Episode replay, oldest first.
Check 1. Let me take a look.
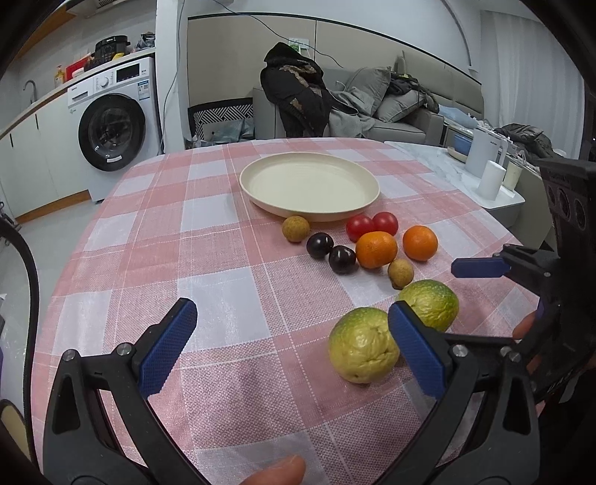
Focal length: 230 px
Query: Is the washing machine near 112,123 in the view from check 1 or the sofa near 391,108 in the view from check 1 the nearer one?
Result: the washing machine
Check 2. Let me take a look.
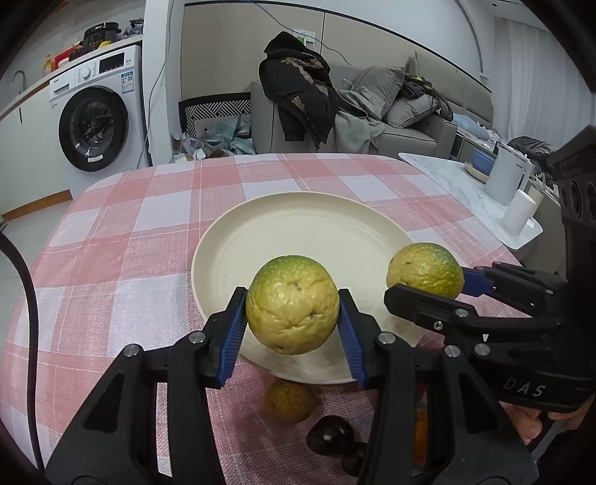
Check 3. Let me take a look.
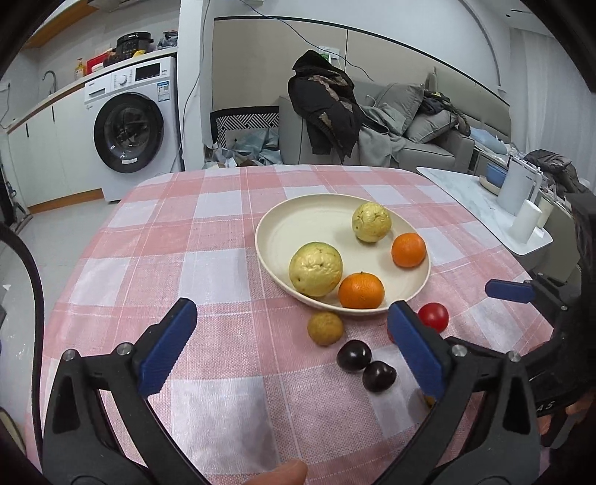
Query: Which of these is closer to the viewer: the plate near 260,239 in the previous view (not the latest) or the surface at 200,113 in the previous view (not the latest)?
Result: the plate near 260,239 in the previous view (not the latest)
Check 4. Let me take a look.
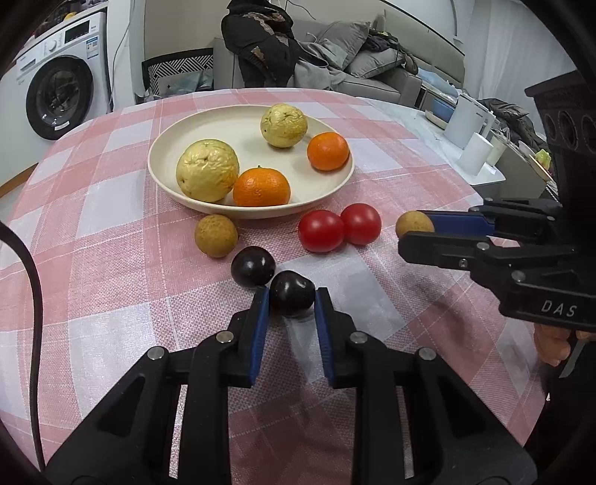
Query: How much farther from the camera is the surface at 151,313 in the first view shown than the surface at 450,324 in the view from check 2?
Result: 8.1 cm
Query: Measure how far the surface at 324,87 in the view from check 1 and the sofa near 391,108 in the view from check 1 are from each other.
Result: around 57.8 cm
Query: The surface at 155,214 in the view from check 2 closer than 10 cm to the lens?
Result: no
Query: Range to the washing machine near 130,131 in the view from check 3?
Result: around 110.8 cm
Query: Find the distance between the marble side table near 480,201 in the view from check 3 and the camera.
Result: around 66.3 cm
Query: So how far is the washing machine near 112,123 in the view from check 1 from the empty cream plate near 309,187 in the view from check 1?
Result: around 154.7 cm
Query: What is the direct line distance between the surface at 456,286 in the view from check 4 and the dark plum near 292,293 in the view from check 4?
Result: around 15.1 cm
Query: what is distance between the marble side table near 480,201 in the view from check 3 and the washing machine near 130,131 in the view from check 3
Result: around 192.0 cm
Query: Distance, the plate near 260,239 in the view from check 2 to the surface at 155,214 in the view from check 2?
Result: around 14.2 cm
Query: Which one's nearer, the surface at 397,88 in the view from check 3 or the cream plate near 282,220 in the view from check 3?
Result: the cream plate near 282,220 in the view from check 3
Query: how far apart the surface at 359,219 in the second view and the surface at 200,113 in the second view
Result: around 161.9 cm
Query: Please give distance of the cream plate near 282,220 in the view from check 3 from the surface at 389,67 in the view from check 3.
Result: around 205.4 cm
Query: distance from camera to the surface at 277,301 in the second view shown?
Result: around 9.3 cm
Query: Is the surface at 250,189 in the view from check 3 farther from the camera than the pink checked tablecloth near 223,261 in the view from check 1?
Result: yes
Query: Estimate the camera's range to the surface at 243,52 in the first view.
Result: around 134.5 cm
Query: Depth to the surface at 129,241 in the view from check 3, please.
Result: around 25.6 cm
